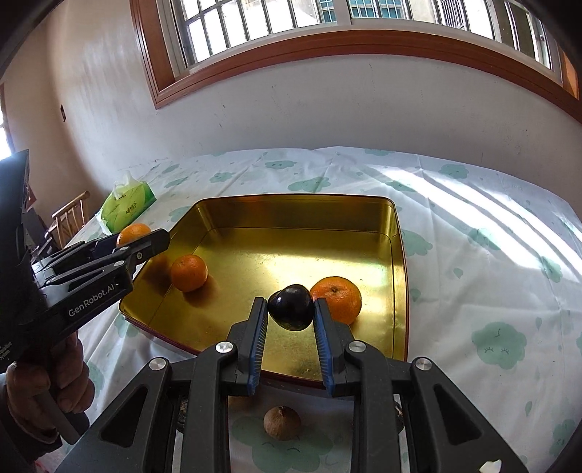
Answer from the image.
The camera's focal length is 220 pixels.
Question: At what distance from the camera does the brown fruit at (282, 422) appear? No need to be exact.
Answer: Maybe 106 mm.

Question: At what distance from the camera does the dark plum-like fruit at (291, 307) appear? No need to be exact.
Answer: Maybe 109 mm.

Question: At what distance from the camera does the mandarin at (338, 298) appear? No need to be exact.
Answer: Maybe 155 mm.

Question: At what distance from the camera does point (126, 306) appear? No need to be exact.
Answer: Maybe 168 mm.

